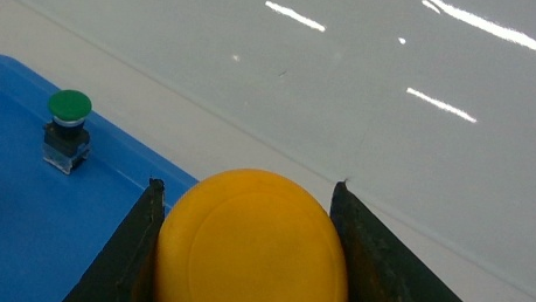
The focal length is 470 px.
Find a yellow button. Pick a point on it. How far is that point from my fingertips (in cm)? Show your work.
Where the fingertips would meet: at (242, 205), depth ≈ 10.1 cm
Yellow button: at (251, 270), depth ≈ 8.0 cm
Forward = object depth - fingertip depth = 8.0 - 10.1 = -2.1 cm
Right of the fingertips ≈ 0.0 cm
Down from the fingertips ≈ 0.6 cm
Straight-line distance = √(forward² + right² + down²) = √((-2.1)² + 0.0² + 0.6²) = 2.2 cm
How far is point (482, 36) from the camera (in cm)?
48.5
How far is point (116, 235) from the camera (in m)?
0.081
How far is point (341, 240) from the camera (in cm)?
8.6
